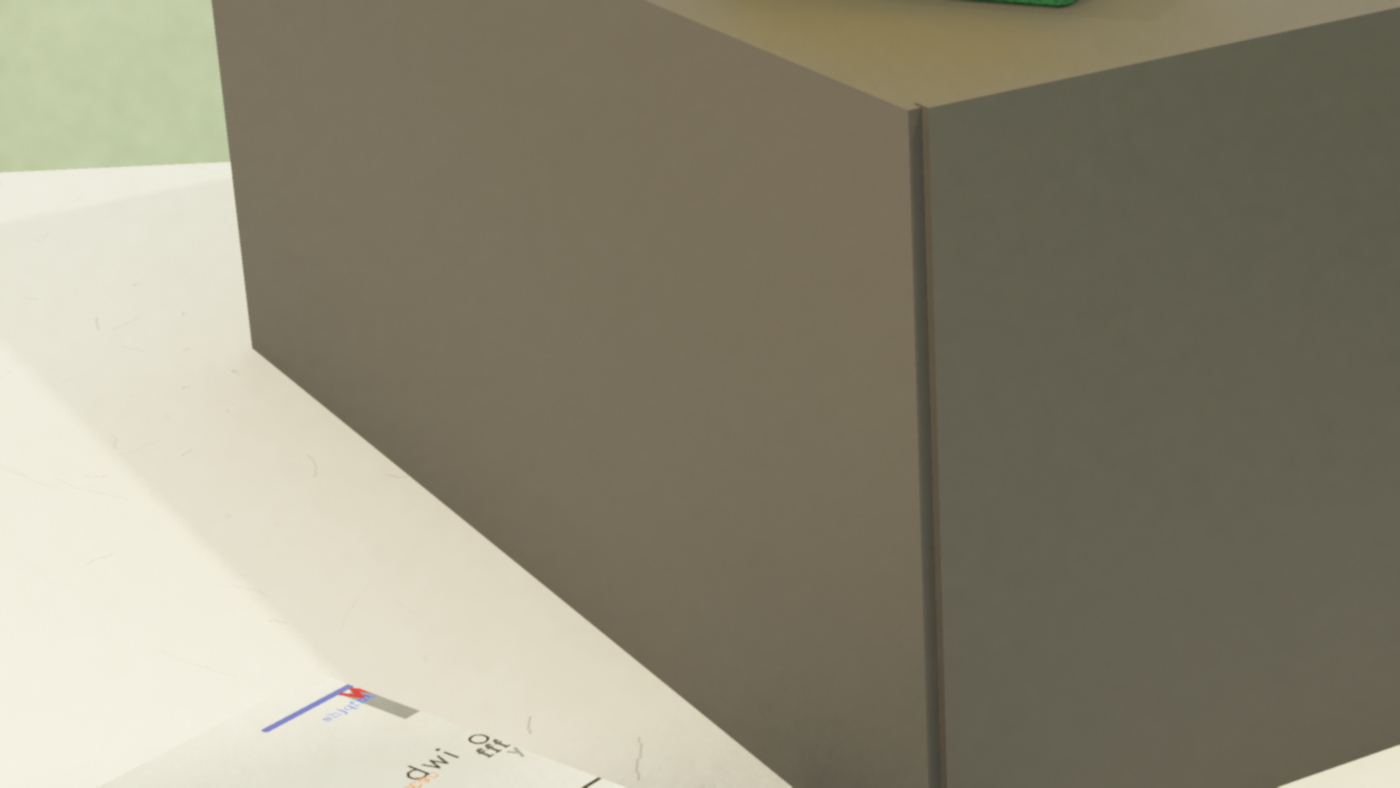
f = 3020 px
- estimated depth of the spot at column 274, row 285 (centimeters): 105.7
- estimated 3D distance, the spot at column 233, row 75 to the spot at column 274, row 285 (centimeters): 7.4
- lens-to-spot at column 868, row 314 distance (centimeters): 68.3
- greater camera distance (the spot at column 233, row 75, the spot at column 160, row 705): spot at column 233, row 75
